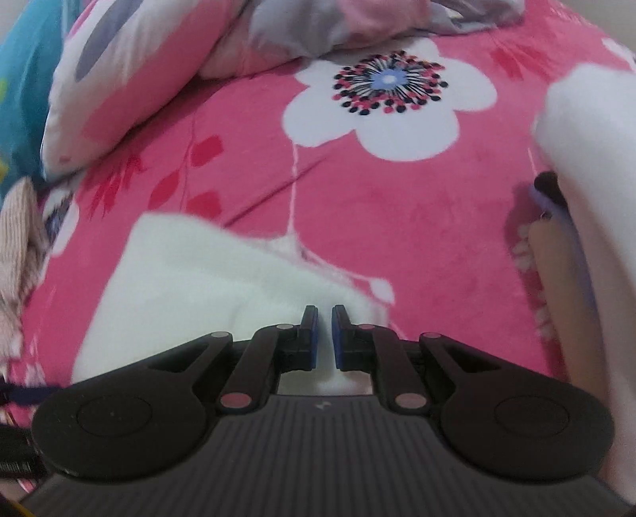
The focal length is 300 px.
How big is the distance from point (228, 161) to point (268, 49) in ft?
0.567

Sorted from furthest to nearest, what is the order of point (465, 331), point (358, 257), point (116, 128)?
point (116, 128) > point (358, 257) > point (465, 331)

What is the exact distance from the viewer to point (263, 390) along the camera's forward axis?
61 millimetres

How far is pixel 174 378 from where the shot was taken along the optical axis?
0.061 meters

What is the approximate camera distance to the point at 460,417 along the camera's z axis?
0.049 metres

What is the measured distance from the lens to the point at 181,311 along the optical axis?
16.2 centimetres

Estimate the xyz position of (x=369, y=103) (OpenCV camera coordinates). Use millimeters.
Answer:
(49, -151, 287)

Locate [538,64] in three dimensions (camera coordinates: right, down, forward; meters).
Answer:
(0.295, -0.249, 0.266)

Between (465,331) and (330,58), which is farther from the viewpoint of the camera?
(330,58)

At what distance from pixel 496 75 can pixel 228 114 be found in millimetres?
341

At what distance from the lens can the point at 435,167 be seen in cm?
22.9

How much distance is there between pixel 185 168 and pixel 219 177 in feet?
0.217

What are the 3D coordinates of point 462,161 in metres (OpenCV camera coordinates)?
(0.118, -0.071, 0.224)

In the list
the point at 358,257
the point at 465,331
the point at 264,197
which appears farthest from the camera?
the point at 264,197

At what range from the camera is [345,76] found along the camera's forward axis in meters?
0.318

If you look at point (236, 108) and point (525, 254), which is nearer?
point (525, 254)

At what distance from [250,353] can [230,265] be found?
11.0cm

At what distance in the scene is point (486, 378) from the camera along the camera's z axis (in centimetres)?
5.9

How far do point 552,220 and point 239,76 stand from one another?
1.385 ft

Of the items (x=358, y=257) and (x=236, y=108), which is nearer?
(x=358, y=257)

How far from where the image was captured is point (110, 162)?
398 millimetres

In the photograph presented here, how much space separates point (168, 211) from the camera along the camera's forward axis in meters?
0.296

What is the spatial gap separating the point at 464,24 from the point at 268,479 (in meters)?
0.515
